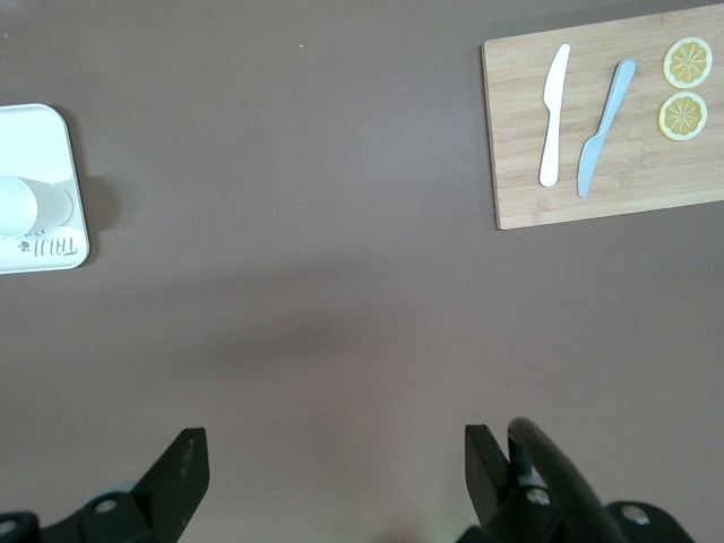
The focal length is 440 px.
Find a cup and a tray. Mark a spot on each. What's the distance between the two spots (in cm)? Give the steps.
Cup: at (28, 206), depth: about 54.1 cm
Tray: at (44, 129), depth: about 58.2 cm
Gap across the image: about 11.0 cm
Depth gap = 58.2 - 54.1 = 4.1 cm
Straight-line distance = sqrt(gap across the image^2 + depth gap^2) = sqrt(11.0^2 + 4.1^2) = 11.7 cm
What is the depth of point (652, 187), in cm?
57.0
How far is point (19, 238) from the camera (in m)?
0.612
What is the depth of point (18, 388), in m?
0.653
